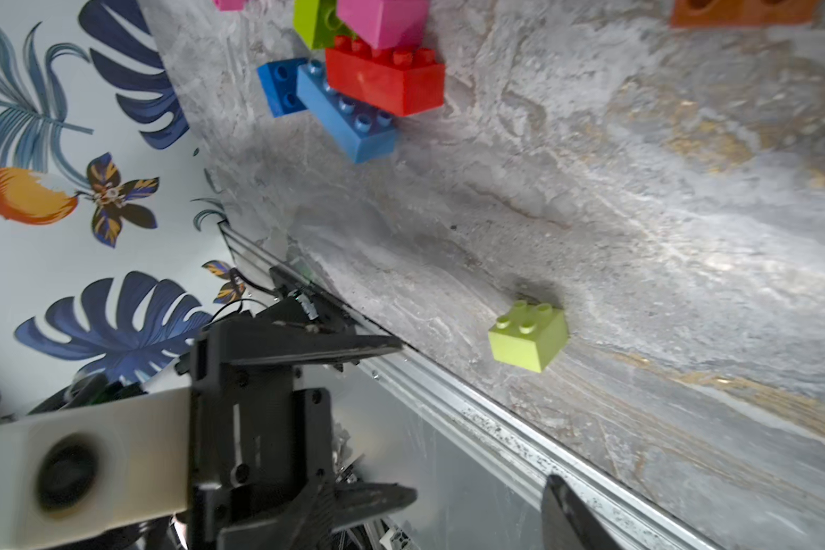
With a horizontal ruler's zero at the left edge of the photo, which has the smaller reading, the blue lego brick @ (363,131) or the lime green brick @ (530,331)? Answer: the blue lego brick
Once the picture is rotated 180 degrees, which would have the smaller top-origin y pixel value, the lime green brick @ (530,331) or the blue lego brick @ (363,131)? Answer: the lime green brick
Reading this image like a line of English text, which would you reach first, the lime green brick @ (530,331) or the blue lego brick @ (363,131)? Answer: the blue lego brick
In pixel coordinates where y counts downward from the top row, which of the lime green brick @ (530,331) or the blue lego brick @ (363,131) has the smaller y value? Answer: the blue lego brick
